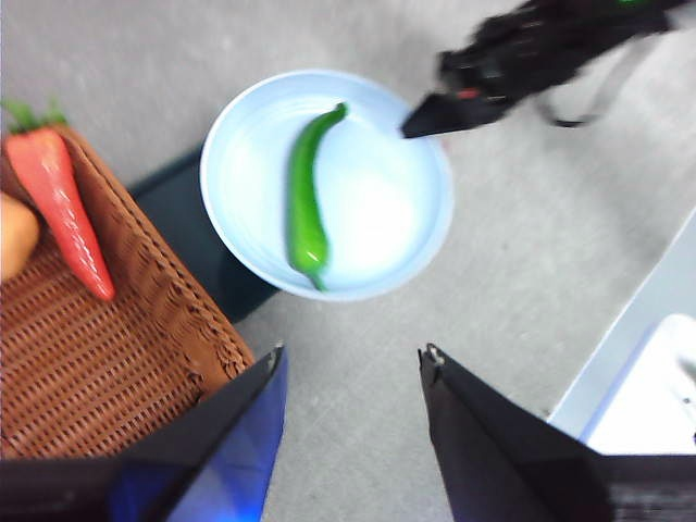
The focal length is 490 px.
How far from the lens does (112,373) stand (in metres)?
0.380

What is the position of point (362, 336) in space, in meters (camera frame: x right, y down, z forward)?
(0.006, 0.066, 0.436)

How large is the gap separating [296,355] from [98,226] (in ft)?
0.639

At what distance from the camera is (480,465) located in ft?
0.295

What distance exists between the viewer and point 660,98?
0.632 meters

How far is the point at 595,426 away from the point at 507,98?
29.5 centimetres

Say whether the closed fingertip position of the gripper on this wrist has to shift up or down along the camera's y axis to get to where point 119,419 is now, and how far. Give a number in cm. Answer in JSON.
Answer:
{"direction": "down", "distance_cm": 8.8}

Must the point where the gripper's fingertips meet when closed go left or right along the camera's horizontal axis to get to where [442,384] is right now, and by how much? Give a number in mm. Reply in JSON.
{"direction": "right", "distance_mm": 18}

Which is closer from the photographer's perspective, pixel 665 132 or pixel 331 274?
pixel 331 274

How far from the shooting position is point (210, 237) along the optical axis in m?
0.443

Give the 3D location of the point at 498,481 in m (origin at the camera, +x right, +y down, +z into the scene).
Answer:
(0.024, 0.037, 0.083)

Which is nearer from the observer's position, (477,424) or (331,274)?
(477,424)

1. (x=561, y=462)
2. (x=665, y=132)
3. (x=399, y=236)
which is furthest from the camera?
(x=665, y=132)

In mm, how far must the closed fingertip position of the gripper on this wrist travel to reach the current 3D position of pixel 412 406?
314

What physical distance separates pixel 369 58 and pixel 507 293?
12.38 inches

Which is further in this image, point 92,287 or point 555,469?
point 92,287

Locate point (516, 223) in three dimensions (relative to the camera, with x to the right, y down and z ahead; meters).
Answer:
(0.167, -0.040, 0.516)

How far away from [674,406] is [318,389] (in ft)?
1.085

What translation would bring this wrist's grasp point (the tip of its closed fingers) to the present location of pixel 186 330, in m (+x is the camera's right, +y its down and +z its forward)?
(-0.130, 0.022, 0.253)

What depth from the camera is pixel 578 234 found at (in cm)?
52.3

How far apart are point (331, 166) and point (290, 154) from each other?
0.043 m

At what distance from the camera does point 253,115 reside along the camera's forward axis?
40.9cm

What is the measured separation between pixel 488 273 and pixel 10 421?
411mm

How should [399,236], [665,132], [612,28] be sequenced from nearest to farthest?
[612,28] → [399,236] → [665,132]

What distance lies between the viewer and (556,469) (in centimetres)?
6.5

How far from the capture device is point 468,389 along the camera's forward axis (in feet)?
0.335

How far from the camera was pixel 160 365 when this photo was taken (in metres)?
0.390
